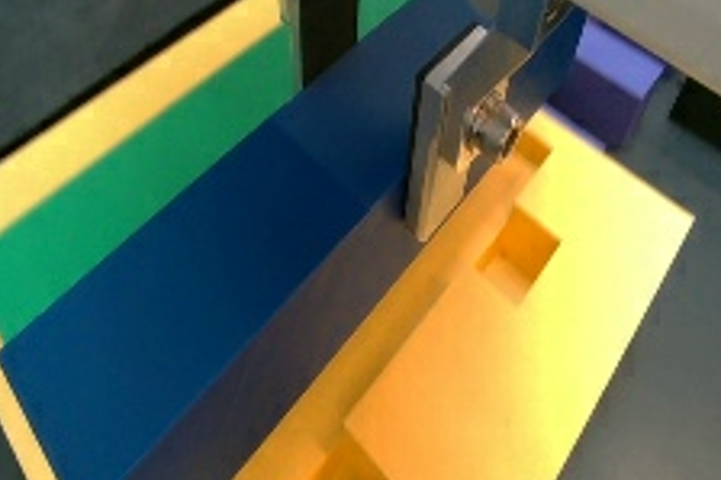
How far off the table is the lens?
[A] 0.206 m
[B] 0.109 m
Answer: [A]
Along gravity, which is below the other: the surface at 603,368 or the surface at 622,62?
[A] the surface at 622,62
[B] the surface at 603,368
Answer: [A]
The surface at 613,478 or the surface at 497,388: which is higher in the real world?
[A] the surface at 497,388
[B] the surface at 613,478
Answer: [A]
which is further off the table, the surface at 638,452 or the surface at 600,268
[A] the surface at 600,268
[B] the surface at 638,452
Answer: [A]
